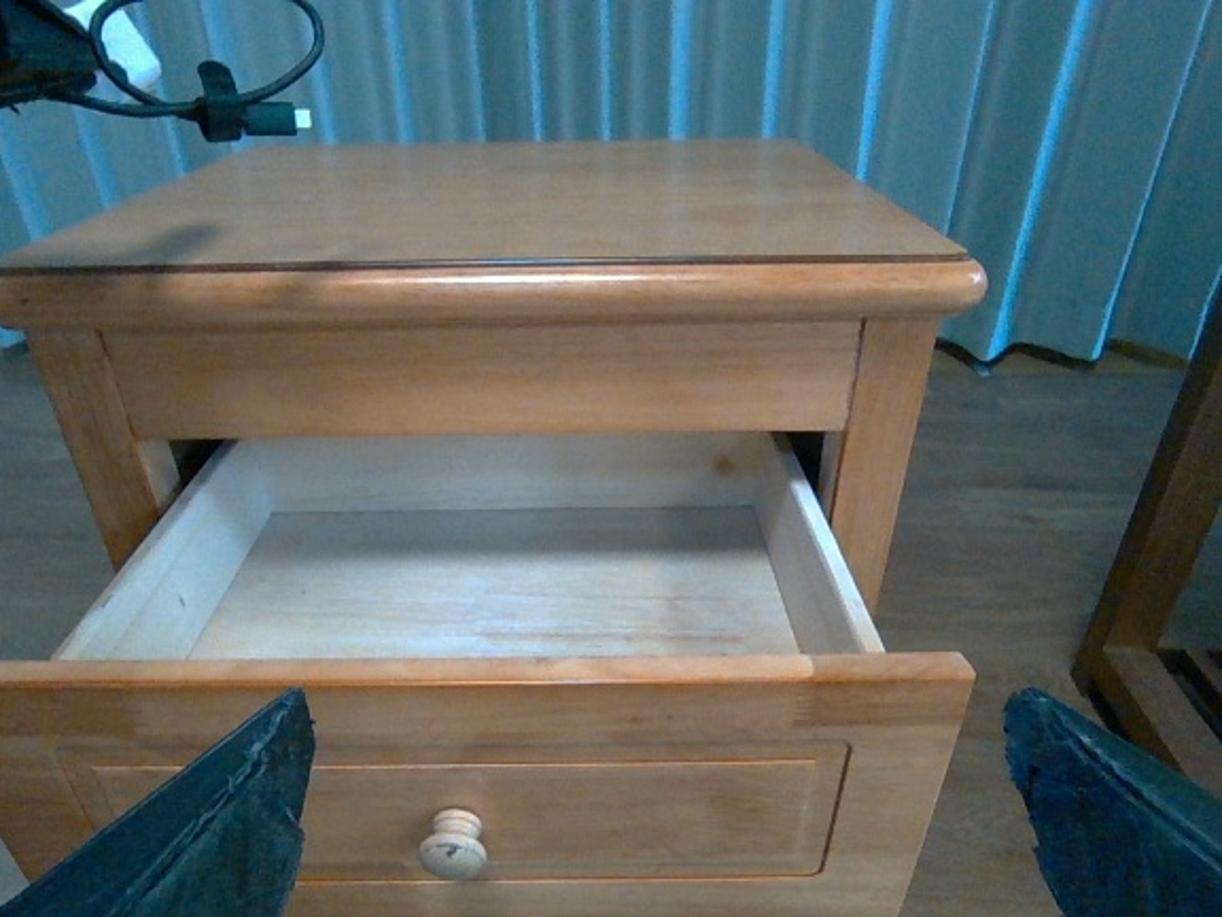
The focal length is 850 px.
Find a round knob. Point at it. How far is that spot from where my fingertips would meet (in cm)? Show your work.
Where the fingertips would meet: pixel (643, 709), depth ≈ 10.0 cm
Round knob: pixel (455, 841), depth ≈ 30.6 cm
Ahead = object depth - fingertip depth = 30.6 - 10.0 = 20.6 cm
Right of the fingertips ≈ -5.2 cm
Down from the fingertips ≈ 9.5 cm
Distance = √(ahead² + right² + down²) = √(20.6² + (-5.2)² + 9.5²) = 23.3 cm
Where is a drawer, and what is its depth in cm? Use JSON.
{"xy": [597, 794], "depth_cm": 31.8}
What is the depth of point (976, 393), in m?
1.517
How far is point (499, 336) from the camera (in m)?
0.404
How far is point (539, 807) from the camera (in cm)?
32.1
